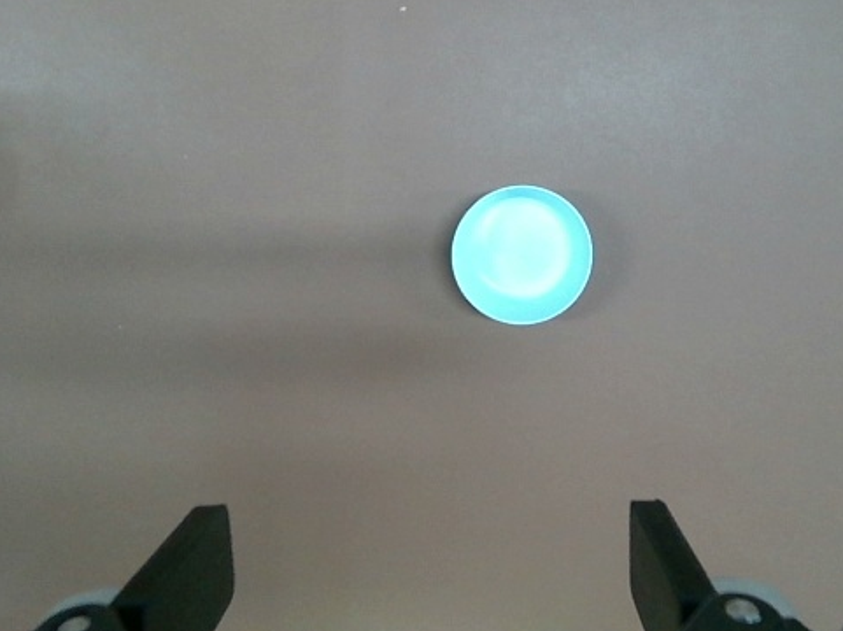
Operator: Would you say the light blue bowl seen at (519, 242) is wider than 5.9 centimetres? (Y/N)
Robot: Y
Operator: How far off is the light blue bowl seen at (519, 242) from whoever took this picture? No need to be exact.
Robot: approx. 62 centimetres
